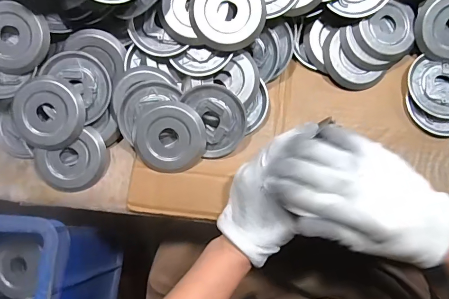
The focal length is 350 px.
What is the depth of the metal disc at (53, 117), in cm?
41.3
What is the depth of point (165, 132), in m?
0.406
